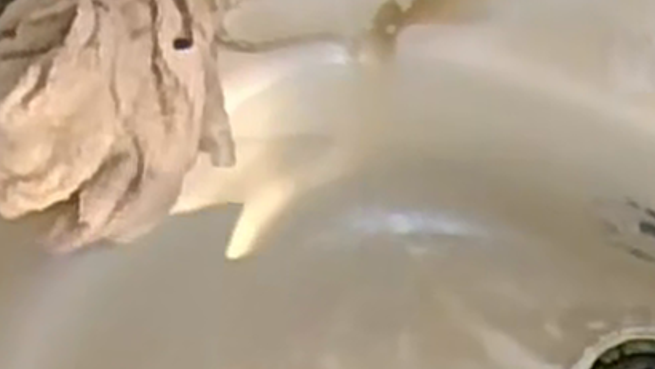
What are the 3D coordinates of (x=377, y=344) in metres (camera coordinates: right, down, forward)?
(0.022, 0.070, 0.559)

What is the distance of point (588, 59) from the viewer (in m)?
0.45

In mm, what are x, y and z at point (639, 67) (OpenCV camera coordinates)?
(111, -41, 445)

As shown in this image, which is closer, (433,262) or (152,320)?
(152,320)

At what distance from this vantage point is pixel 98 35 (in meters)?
0.38

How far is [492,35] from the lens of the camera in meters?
0.46

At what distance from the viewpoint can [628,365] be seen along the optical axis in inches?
22.21

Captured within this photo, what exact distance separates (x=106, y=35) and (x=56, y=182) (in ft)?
0.17

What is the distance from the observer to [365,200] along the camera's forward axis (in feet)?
1.79

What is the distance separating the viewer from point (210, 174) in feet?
1.68

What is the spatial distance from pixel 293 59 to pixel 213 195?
69mm

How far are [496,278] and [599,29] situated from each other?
0.15 m

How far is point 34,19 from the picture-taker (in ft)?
1.30

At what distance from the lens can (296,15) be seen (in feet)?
1.58

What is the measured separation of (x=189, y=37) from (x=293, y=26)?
0.08 m

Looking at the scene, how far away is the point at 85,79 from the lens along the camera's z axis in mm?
379

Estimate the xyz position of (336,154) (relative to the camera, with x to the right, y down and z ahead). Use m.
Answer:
(0.004, -0.013, 0.533)

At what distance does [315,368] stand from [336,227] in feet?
0.20

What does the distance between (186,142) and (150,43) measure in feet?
0.11
